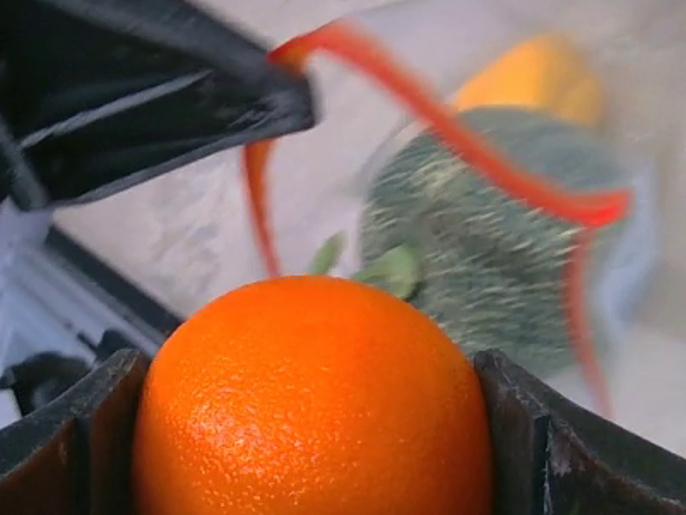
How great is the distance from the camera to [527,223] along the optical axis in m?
0.235

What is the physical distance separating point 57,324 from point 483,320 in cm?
55.6

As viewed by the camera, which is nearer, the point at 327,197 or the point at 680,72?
the point at 680,72

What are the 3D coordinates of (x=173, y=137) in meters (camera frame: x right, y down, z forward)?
(-0.047, -0.033, 0.187)

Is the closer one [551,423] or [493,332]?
[551,423]

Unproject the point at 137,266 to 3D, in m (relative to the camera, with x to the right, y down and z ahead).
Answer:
(-0.192, 0.008, 0.620)

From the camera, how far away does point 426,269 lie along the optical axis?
0.255 metres

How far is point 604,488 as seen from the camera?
0.078 metres

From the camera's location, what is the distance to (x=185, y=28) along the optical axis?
164 millimetres

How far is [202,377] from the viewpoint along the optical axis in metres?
0.114

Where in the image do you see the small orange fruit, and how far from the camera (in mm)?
(312, 462), 104 mm

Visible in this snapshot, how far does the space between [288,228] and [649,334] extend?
266 mm

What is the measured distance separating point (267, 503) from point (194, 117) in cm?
11.5

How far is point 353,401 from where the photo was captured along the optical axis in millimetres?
109

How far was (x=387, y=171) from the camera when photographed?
0.891 feet

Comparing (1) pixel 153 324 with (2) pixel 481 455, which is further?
(1) pixel 153 324

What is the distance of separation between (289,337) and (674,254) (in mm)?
311

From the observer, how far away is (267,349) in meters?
0.115
